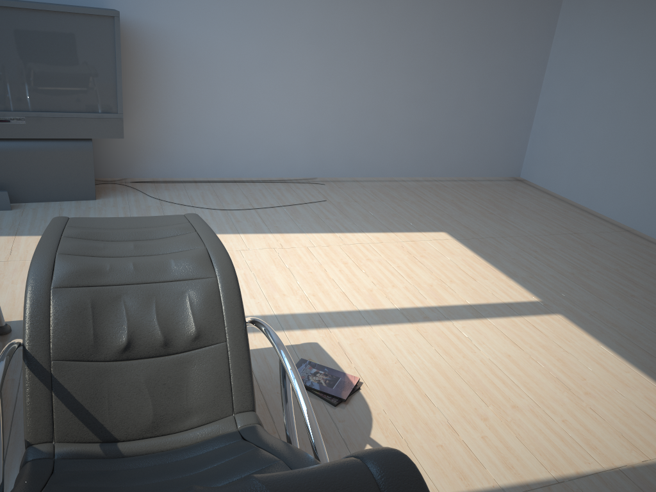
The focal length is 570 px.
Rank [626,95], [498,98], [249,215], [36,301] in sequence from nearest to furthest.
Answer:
[36,301]
[249,215]
[626,95]
[498,98]

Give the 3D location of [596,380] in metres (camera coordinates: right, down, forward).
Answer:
(1.40, 0.70, 2.95)

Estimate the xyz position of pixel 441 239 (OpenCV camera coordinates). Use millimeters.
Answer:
(919, -55, 4616)

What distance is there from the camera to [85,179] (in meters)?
4.52

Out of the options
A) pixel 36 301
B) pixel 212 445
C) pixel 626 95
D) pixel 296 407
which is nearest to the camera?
pixel 212 445

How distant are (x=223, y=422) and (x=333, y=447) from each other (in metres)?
0.63

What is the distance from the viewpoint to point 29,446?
166 cm

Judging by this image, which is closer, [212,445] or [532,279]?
[212,445]

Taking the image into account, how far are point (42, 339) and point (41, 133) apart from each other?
119 inches

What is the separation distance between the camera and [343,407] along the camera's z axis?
254cm

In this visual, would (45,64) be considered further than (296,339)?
Yes

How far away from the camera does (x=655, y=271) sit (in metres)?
4.45

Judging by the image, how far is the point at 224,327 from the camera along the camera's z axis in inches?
78.6

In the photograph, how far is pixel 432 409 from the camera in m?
2.58

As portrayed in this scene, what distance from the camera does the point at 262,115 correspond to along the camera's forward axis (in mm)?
5305

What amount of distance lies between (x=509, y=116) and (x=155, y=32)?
3794 mm

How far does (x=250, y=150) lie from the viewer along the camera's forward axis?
540cm

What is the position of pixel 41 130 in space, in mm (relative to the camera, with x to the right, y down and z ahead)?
(-2161, -872, 4282)

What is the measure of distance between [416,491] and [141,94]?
15.2ft

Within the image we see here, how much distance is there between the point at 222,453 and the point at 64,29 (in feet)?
12.1

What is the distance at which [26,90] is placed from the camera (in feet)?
13.6

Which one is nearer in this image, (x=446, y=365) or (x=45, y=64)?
(x=446, y=365)

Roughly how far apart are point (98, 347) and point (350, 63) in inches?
166
